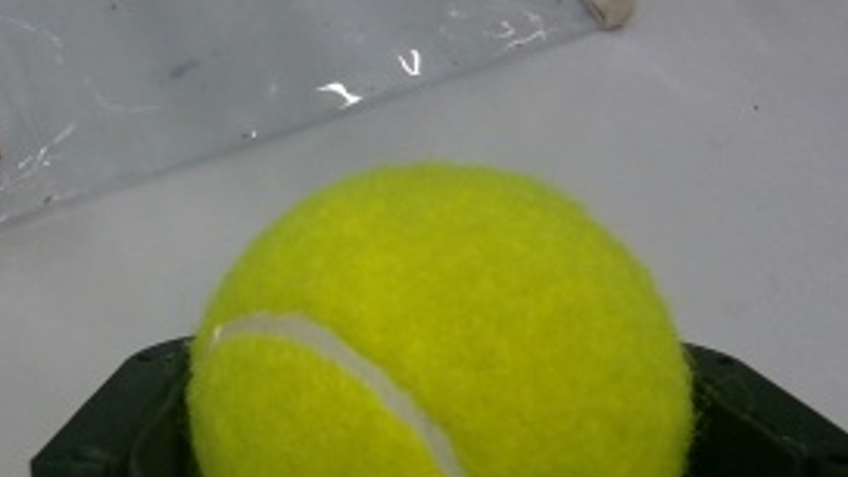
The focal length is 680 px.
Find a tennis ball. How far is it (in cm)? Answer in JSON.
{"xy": [441, 413], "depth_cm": 6.4}
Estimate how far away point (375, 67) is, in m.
0.24
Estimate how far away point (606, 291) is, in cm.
7.1
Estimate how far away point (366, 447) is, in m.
0.07
